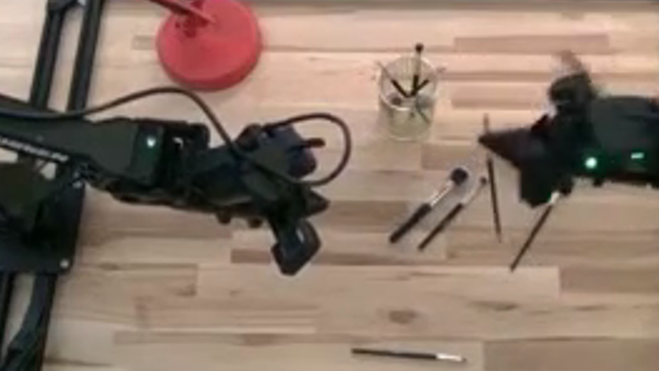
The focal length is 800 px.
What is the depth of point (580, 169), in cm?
85.3
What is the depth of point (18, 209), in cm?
89.2
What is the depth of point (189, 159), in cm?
76.1
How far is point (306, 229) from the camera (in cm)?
82.5
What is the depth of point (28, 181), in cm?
91.0
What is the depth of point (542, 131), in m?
0.899
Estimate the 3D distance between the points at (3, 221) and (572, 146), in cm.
63.5
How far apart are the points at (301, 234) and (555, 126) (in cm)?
30.7
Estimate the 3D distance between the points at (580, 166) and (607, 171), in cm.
2.9
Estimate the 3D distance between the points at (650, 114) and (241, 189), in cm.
39.0
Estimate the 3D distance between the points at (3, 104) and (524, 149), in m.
0.493
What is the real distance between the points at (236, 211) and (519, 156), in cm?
29.6
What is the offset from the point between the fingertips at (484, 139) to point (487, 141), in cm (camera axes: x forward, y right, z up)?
-0.9, 0.2, -0.3
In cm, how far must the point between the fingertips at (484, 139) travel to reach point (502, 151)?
3.0
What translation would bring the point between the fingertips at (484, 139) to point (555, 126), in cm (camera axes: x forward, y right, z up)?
-3.4, 7.4, 1.5
